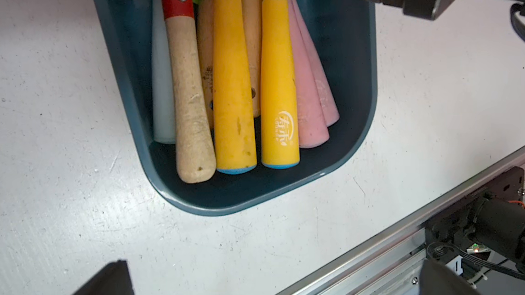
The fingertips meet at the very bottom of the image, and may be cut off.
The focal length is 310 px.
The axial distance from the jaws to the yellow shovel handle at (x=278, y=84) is 114 millimetres.
